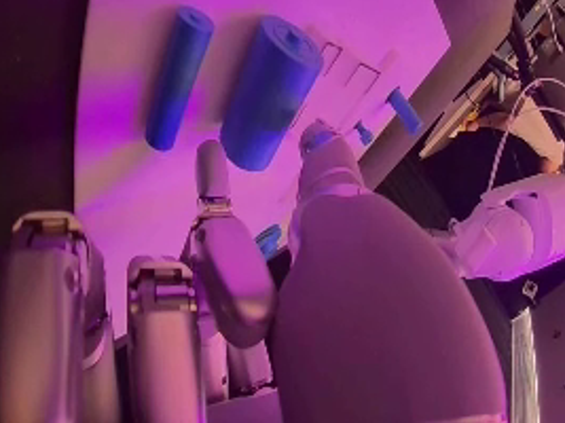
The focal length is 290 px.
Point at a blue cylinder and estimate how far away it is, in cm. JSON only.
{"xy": [282, 64], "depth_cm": 11.4}
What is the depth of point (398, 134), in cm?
52.5
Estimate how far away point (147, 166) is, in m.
0.143
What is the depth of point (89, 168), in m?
0.116
